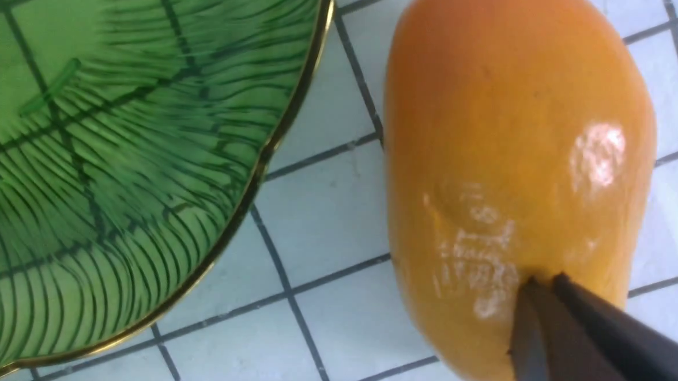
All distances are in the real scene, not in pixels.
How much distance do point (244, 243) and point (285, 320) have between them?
0.03 meters

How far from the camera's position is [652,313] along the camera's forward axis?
0.560ft

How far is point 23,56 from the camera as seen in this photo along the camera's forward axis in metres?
0.17

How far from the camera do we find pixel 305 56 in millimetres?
128

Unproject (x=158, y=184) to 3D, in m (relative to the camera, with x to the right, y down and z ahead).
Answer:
(-0.057, -0.002, 0.167)

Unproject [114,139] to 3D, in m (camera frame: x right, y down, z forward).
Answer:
(-0.072, -0.016, 0.170)

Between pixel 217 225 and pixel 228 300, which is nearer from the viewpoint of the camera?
pixel 217 225

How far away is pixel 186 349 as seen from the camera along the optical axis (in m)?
0.18

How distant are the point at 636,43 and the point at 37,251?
20.1 centimetres

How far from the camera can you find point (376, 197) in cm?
17.0

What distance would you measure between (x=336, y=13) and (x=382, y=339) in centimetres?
10.7

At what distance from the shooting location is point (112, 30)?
0.17 m

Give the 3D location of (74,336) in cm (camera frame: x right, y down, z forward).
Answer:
(-7.4, 4.1, 14.8)

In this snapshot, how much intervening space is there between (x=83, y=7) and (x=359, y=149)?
0.316 feet

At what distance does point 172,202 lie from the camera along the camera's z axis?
0.16 meters

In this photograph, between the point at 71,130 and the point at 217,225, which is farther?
the point at 71,130

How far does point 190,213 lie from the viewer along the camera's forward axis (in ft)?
0.51

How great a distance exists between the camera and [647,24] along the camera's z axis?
0.519 feet

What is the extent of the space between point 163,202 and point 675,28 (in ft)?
0.54

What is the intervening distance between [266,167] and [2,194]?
0.10 meters

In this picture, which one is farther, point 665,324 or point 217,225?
point 665,324
